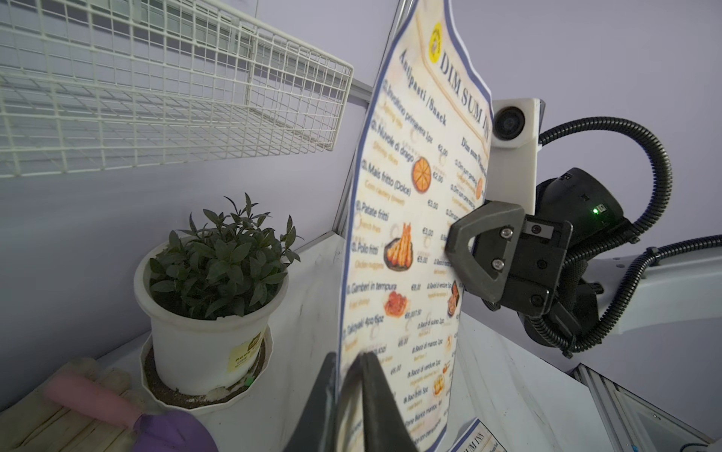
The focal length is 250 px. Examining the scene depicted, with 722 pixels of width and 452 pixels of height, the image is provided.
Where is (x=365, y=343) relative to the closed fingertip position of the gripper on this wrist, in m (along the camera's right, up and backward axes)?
(0.004, 0.008, 0.001)

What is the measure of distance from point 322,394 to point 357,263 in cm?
3.7

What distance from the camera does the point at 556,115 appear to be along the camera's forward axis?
536 millimetres

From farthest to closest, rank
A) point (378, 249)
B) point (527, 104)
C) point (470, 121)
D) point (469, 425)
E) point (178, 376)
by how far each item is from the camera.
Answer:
point (469, 425) → point (178, 376) → point (527, 104) → point (470, 121) → point (378, 249)

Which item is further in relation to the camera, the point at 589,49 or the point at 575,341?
the point at 589,49

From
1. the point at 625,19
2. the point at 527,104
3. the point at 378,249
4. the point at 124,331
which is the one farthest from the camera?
the point at 625,19

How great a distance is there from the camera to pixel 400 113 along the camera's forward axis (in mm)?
93

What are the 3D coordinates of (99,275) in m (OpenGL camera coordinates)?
(-0.303, -0.058, -0.299)

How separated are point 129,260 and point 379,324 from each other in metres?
0.370

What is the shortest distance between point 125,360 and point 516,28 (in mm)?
870

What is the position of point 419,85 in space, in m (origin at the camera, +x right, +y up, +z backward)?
(0.025, 0.050, -0.098)

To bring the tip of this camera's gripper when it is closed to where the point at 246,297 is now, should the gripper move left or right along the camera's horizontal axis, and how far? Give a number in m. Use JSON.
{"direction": "left", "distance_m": 0.123}

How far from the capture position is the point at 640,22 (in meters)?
0.453

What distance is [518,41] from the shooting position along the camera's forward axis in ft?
1.761

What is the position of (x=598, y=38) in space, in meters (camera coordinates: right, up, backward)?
(0.465, 0.328, -0.481)

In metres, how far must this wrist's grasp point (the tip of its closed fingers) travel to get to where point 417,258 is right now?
0.051

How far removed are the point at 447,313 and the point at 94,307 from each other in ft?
1.333

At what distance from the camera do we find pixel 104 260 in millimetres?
297

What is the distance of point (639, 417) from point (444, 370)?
2.395 ft

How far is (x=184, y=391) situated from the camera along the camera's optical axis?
1.024 ft

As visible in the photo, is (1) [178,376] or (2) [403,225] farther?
(1) [178,376]

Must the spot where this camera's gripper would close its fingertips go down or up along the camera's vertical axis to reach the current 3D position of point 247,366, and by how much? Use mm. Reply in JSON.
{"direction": "down", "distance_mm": 133}

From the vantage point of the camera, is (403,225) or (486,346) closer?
(403,225)

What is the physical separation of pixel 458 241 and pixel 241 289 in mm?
233

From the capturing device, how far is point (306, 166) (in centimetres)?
56.7

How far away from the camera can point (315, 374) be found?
0.397 m

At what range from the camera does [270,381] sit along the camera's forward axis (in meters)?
0.369
